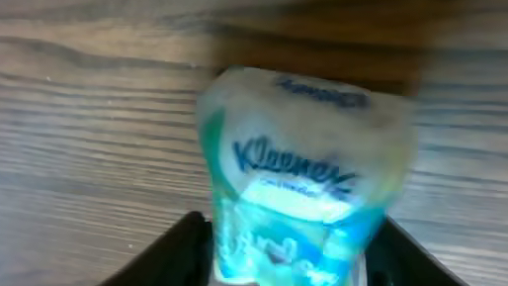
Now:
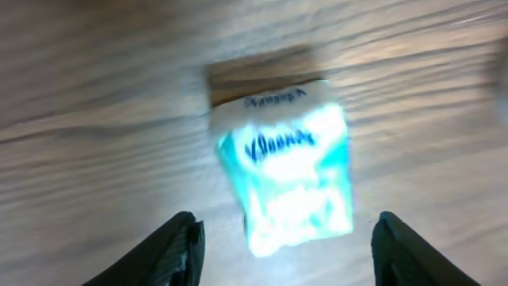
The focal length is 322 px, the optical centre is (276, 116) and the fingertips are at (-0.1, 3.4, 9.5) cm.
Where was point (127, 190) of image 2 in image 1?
[90, 137]
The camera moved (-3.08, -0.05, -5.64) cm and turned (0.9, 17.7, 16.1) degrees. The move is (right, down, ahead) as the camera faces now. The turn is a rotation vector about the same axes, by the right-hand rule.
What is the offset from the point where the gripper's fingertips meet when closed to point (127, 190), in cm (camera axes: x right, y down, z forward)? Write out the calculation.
Match in image 1: (90, 137)
Lens distortion: small
With the camera's turn undone = (90, 137) rotated by (-0.9, -17.7, -16.1) degrees = (-57, 230)
Shift in x = -57 − 127 = -184 px
Pixels from centre = -57 − 276 = -333 px
Depth = (focal length × move right − pixels from centre × move ahead) ÷ shift = (322 × (-3.08) − (-333) × (-5.64)) ÷ (-184) = (-991.76 − 1878.12) ÷ (-184) = -2869.88 ÷ (-184) = 15.6 cm
Right of the camera = (x − centre x) × depth ÷ focal length = (127 − 276) × 15.6 ÷ 322 = -7.2 cm
Down from the camera = (y − centre y) × depth ÷ focal length = (190 − 116) × 15.6 ÷ 322 = 3.6 cm
Offset = (right, down, depth) − fingertips = (-7.2, 3.6, 15.6) − (-0.1, 3.4, 9.5) = (-7.1, 0.2, 6.1) cm
Between the fingers? no
